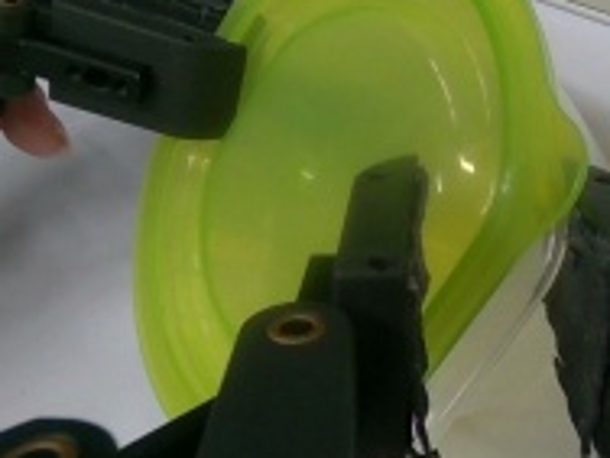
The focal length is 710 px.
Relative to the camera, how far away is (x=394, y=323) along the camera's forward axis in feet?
0.252

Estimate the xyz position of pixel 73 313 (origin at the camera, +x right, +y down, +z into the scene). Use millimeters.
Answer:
(-72, 26, 238)

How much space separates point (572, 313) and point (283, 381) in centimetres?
4.2

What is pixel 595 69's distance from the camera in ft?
0.637

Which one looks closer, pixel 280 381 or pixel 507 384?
pixel 280 381

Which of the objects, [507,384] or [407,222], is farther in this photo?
[507,384]

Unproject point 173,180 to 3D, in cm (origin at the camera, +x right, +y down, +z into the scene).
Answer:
(-3.0, -1.2, 17.1)

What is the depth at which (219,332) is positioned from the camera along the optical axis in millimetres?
152

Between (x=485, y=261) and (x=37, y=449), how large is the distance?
0.182 feet

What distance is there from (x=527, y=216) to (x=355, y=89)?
59mm

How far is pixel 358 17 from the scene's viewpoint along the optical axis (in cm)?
14.4

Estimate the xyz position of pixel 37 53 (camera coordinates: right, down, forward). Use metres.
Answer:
(-0.055, -0.037, 0.154)

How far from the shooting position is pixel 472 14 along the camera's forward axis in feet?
0.388

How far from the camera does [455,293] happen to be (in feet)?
0.309

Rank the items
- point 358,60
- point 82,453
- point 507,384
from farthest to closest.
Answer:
point 507,384 > point 358,60 > point 82,453

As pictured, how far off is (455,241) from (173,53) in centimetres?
7.7

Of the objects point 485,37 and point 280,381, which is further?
point 485,37

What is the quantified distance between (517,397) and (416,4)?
9.1 cm

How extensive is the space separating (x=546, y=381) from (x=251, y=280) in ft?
0.233

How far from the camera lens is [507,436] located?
0.156 m

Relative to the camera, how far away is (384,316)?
0.252 feet

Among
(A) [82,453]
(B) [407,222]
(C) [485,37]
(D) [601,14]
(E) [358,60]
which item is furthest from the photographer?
(D) [601,14]

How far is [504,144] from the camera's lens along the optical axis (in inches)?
3.84
